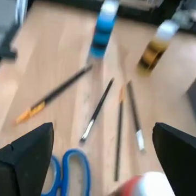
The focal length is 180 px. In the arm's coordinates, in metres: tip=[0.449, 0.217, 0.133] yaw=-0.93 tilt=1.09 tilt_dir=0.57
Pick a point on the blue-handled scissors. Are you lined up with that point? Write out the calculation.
Blue-handled scissors: pixel (68, 171)
Going straight down, the gripper lands at: (80, 187)
Gap right in the image: about -0.016 m
Gap up in the image: about 0.016 m
Image right, in the arm's axes = (cos(yaw), sin(yaw)) = (cos(-0.93), sin(-0.93)) = (0.598, -0.802)
Image up, in the arm's axes = (-sin(yaw), cos(yaw)) = (0.802, 0.598)
Move = gap right * image right + gap up * image up = -0.016 * (0.598, -0.802) + 0.016 * (0.802, 0.598) = (0.003, 0.022) m
New position = tip + move = (0.449, 0.217) + (0.003, 0.022) = (0.452, 0.239) m
Length of the move = sqrt(0.003^2 + 0.022^2) = 0.022 m
Lined up (within 0.02 m)? 0.022 >= 0.02, so no
